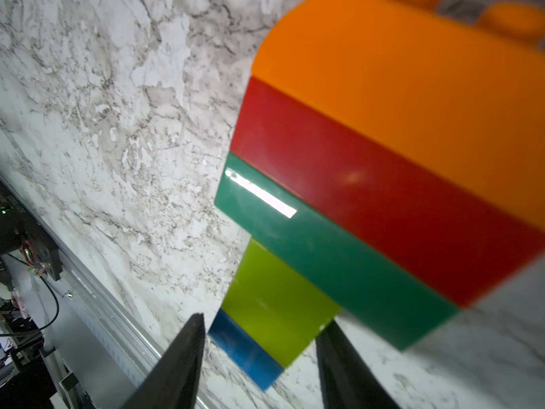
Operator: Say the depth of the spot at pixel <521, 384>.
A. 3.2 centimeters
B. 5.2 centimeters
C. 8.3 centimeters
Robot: C. 8.3 centimeters
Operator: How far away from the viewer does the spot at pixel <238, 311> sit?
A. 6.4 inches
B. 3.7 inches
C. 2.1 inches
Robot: B. 3.7 inches
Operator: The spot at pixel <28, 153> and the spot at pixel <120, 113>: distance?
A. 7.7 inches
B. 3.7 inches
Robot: A. 7.7 inches
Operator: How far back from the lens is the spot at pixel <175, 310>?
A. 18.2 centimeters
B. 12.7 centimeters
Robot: A. 18.2 centimeters
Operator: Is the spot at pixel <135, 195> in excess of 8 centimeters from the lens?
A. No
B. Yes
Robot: B. Yes
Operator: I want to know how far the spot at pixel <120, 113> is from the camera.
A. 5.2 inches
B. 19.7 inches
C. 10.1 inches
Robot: A. 5.2 inches
